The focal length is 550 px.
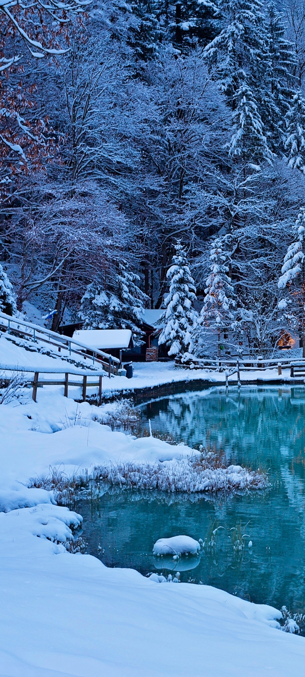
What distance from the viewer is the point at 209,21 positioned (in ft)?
162

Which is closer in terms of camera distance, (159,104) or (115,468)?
(115,468)

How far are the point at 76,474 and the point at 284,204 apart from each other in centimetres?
4137

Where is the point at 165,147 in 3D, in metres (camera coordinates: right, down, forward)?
(1.06, -15.84, 45.28)

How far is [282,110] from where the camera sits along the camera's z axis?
172 feet

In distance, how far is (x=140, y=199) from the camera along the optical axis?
44.4 m

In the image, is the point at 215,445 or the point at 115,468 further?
the point at 215,445

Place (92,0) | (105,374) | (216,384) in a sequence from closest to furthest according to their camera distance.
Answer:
(92,0) → (105,374) → (216,384)

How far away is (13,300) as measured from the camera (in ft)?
87.0

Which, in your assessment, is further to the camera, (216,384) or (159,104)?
(159,104)

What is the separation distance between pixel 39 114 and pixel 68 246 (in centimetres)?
970

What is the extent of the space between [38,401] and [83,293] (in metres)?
25.6

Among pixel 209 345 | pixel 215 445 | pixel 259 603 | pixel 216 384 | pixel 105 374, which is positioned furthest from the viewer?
pixel 209 345

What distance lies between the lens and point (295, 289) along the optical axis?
136ft

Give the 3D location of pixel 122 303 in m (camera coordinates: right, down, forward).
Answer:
(-2.18, -2.50, 39.19)

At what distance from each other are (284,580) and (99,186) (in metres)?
35.1

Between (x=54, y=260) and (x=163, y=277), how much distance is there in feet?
52.6

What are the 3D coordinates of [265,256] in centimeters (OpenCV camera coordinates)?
(984, -718, 4756)

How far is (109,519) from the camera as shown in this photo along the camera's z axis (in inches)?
335

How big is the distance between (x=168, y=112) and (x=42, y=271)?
53.4 feet

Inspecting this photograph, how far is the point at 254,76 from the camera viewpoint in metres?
49.0

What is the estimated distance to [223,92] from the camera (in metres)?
46.9

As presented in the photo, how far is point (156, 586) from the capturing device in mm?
5305
